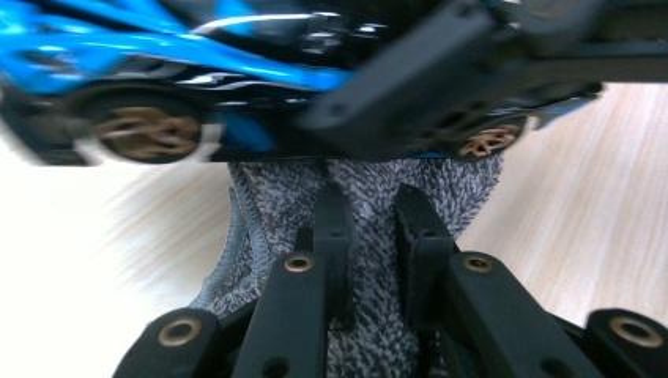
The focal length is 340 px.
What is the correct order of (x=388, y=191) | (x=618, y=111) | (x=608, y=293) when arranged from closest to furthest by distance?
(x=388, y=191) → (x=608, y=293) → (x=618, y=111)

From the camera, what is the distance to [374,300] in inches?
3.19

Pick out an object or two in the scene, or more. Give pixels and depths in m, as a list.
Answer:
- grey knitted cloth [371,196]: 0.093 m

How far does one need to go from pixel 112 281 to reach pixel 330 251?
0.323 ft

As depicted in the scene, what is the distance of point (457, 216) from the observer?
0.326ft

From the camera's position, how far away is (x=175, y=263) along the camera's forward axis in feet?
0.44

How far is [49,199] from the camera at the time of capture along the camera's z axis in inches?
5.24

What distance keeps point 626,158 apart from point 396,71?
0.843ft

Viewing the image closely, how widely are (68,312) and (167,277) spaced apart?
0.03m

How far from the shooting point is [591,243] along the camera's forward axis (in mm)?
191

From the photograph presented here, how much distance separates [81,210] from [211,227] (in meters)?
0.05

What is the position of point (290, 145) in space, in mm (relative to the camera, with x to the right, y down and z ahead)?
(-9, -9, 74)

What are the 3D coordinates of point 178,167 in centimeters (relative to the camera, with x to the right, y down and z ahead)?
(-6.9, -0.9, 15.2)

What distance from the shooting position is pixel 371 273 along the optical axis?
0.08m

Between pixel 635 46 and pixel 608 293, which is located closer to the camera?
pixel 635 46

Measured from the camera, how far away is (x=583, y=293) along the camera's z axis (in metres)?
0.17

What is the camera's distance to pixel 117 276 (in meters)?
0.13

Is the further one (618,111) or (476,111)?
(618,111)
